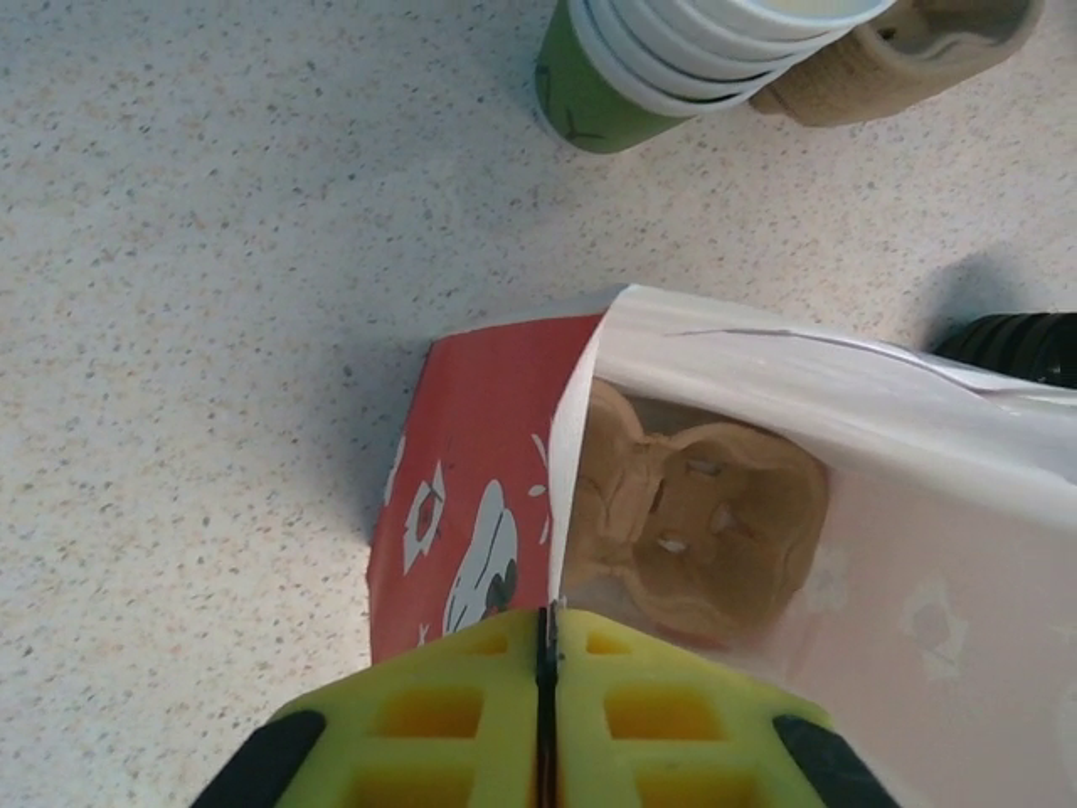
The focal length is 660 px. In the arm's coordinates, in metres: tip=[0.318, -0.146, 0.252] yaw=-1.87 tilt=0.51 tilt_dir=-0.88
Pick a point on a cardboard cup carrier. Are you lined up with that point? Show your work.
Cardboard cup carrier: pixel (690, 524)
Where the gripper would land: (408, 448)
Gap right in the picture ≈ 0.149 m
Gap up in the picture ≈ -0.044 m
Picture right, in the arm's axes = (cos(yaw), sin(yaw)) = (cos(-1.87), sin(-1.87)) = (-0.295, -0.956)
Picture up, in the arm's axes = (-sin(yaw), cos(yaw)) = (0.956, -0.295)
Move = gap right × picture right + gap up × picture up = 0.149 × (-0.295, -0.956) + (-0.044) × (0.956, -0.295) = (-0.086, -0.129) m
Target = tip + move = (0.318, -0.146) + (-0.086, -0.129) = (0.232, -0.275) m
Length of the move = √((-0.086)² + (-0.129)²) = 0.155 m
Lined up (within 0.02 m)? 0.155 ≥ 0.02, so no
